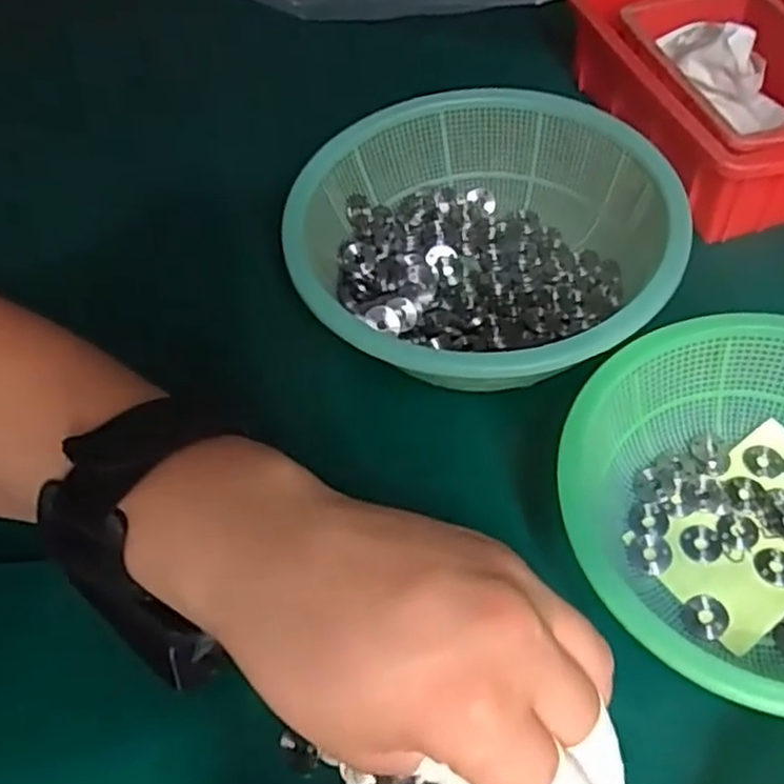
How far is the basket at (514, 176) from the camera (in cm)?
37.8
